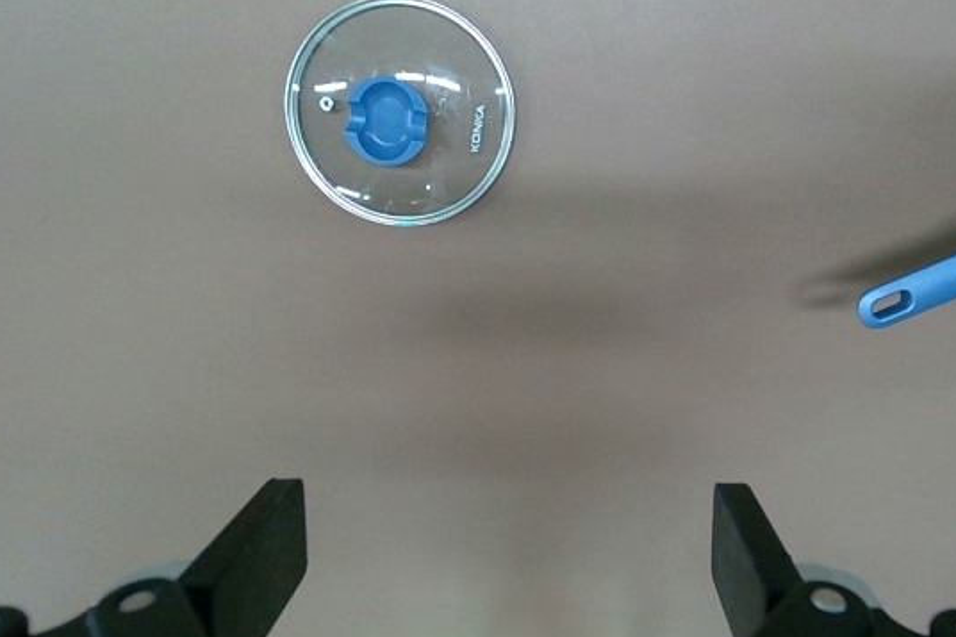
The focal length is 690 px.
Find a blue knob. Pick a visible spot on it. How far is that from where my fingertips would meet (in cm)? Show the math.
Where the fingertips would meet: at (513, 495), depth ≈ 16.4 cm
Blue knob: at (386, 132), depth ≈ 48.2 cm
Ahead = object depth - fingertip depth = 48.2 - 16.4 = 31.8 cm
Right of the fingertips ≈ -10.9 cm
Down from the fingertips ≈ -13.3 cm
Total distance = sqrt(ahead^2 + right^2 + down^2) = sqrt(31.8^2 + (-10.9)^2 + (-13.3)^2) = 36.2 cm
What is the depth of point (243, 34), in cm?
50.7
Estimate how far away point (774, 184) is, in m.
0.543
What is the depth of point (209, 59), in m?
0.511
